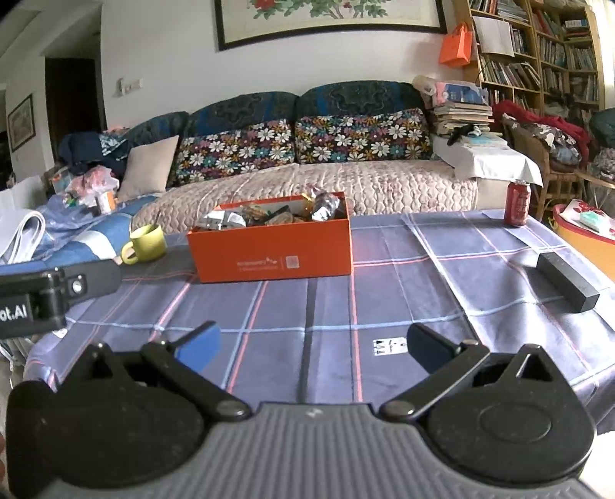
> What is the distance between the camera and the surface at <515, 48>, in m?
1.295 metres
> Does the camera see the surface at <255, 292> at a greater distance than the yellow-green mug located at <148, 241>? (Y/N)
N
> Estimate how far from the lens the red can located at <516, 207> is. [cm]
58.3 centimetres
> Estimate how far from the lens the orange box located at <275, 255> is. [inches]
18.9 inches
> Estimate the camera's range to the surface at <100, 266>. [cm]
12.1 centimetres
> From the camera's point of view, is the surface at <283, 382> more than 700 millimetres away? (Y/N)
N
